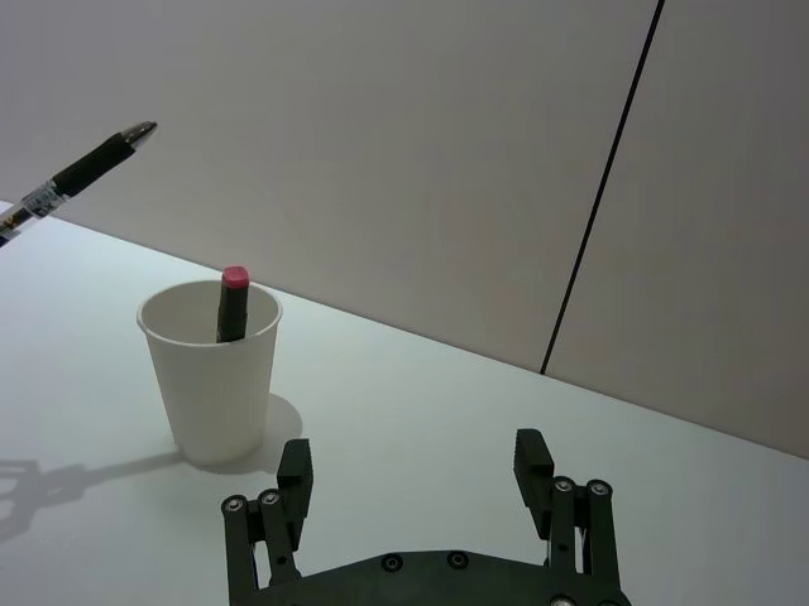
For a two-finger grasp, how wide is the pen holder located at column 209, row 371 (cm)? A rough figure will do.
About 7 cm.
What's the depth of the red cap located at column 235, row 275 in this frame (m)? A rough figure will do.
About 0.27 m.
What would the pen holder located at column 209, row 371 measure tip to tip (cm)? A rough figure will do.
About 13 cm.
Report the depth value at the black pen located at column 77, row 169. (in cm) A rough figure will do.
About 24 cm.
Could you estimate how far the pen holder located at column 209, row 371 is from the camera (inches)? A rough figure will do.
About 12 in.
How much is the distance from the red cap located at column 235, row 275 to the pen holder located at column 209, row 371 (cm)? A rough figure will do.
About 7 cm.
